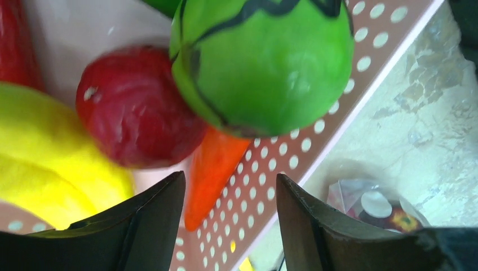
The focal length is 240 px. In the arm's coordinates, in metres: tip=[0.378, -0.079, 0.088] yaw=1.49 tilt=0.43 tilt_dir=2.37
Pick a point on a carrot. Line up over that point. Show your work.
Carrot: at (218, 154)
Going straight down, the gripper lands at: (216, 141)
Gap right in the picture ~ 0.001 m
Gap up in the picture ~ -0.013 m
Picture right, in the arm's axes = (cos(yaw), sin(yaw)) = (cos(1.49), sin(1.49)) = (0.081, 0.997)
Picture up, in the arm's axes = (-sin(yaw), cos(yaw)) = (-0.997, 0.081)
Move = gap right * picture right + gap up * picture up = 0.001 * (0.081, 0.997) + (-0.013) * (-0.997, 0.081) = (0.013, 0.000) m
New position = tip + move = (0.378, -0.079) + (0.013, 0.000) = (0.391, -0.079) m
Distance to move = sqrt(0.013**2 + 0.000**2) = 0.013 m
Lined up before moving (within 0.02 m)? 0.013 < 0.02, so yes
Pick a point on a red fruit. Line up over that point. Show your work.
Red fruit: at (143, 125)
Going straight down, the gripper lands at: (216, 141)
Gap right in the picture ~ -0.044 m
Gap up in the picture ~ 0.039 m
Picture right, in the arm's axes = (cos(yaw), sin(yaw)) = (cos(1.49), sin(1.49)) = (0.081, 0.997)
Picture up, in the arm's axes = (-sin(yaw), cos(yaw)) = (-0.997, 0.081)
Move = gap right * picture right + gap up * picture up = -0.044 * (0.081, 0.997) + 0.039 * (-0.997, 0.081) = (-0.042, -0.041) m
New position = tip + move = (0.378, -0.079) + (-0.042, -0.041) = (0.336, -0.120) m
Distance to move = sqrt((-0.042)**2 + (-0.041)**2) = 0.059 m
Lined up before moving (within 0.02 m)? 0.059 >= 0.02, so no
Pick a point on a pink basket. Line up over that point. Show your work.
Pink basket: at (83, 27)
Going straight down, the gripper lands at: (216, 141)
Gap right in the picture ~ -0.076 m
Gap up in the picture ~ 0.078 m
Picture right, in the arm's axes = (cos(yaw), sin(yaw)) = (cos(1.49), sin(1.49)) = (0.081, 0.997)
Picture up, in the arm's axes = (-sin(yaw), cos(yaw)) = (-0.997, 0.081)
Move = gap right * picture right + gap up * picture up = -0.076 * (0.081, 0.997) + 0.078 * (-0.997, 0.081) = (-0.084, -0.069) m
New position = tip + move = (0.378, -0.079) + (-0.084, -0.069) = (0.294, -0.148) m
Distance to move = sqrt((-0.084)**2 + (-0.069)**2) = 0.109 m
Lined up before moving (within 0.02 m)? 0.109 >= 0.02, so no
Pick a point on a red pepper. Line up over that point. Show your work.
Red pepper: at (20, 73)
Going straight down, the gripper lands at: (216, 141)
Gap right in the picture ~ -0.110 m
Gap up in the picture ~ 0.057 m
Picture right, in the arm's axes = (cos(yaw), sin(yaw)) = (cos(1.49), sin(1.49)) = (0.081, 0.997)
Picture up, in the arm's axes = (-sin(yaw), cos(yaw)) = (-0.997, 0.081)
Move = gap right * picture right + gap up * picture up = -0.110 * (0.081, 0.997) + 0.057 * (-0.997, 0.081) = (-0.066, -0.105) m
New position = tip + move = (0.378, -0.079) + (-0.066, -0.105) = (0.312, -0.184) m
Distance to move = sqrt((-0.066)**2 + (-0.105)**2) = 0.124 m
Lined up before moving (within 0.02 m)? 0.124 >= 0.02, so no
